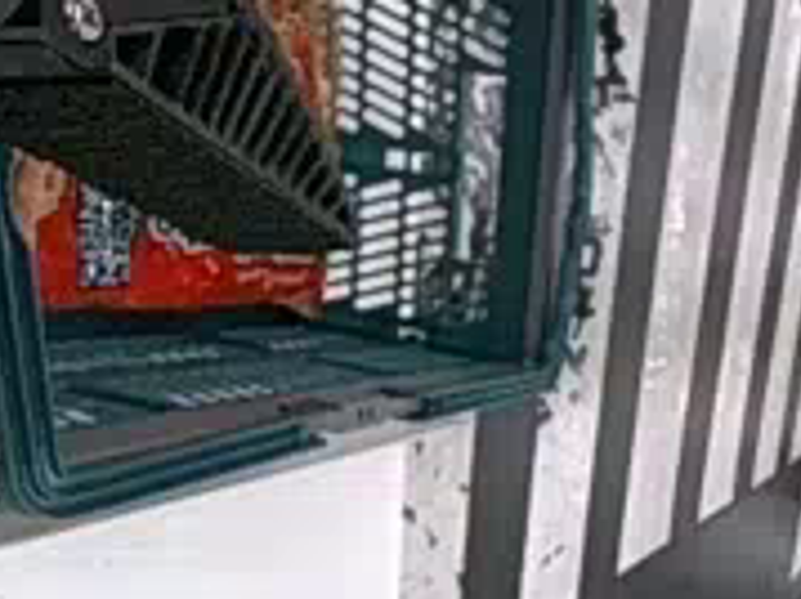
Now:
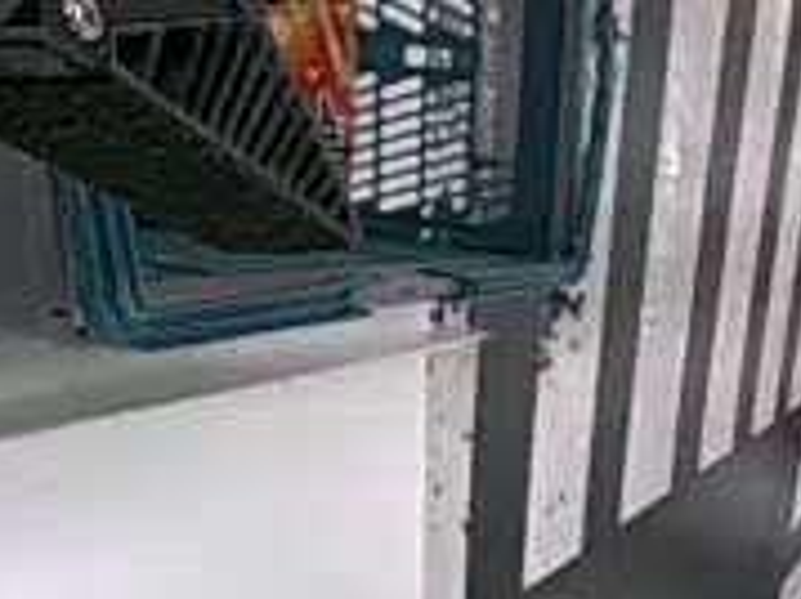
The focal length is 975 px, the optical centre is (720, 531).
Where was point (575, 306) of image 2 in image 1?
[575, 359]
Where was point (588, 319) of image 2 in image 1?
[589, 372]
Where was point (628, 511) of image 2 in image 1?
[626, 563]
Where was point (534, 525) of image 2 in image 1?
[530, 577]
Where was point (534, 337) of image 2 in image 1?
[534, 391]
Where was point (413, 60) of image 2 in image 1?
[393, 163]
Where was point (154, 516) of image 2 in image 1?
out of view
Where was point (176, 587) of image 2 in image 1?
out of view
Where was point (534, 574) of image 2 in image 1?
out of view
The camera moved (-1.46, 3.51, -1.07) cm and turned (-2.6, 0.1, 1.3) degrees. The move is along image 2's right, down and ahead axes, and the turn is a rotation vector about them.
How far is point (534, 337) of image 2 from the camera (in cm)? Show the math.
Same point in image 1: (534, 391)
Lens distortion: small
Without the rotation = (534, 391) rotated by (2.6, -0.1, -1.3) degrees = (527, 350)
Disparity in y = 350 - 337 = 13 px
Pixels from centre = 350 - 531 = -181 px
Depth = (focal length * move down - pixels from centre * move ahead) / disparity = (975 * 3.51 - (-181) * (-1.07)) / 13 = (3422.25 - 193.67) / 13 = 3228.58 / 13 = 248.4 cm
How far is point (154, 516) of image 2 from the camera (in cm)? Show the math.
Same point in image 1: out of view, so can't triangulate
Estimated depth ≈ 45.9 cm
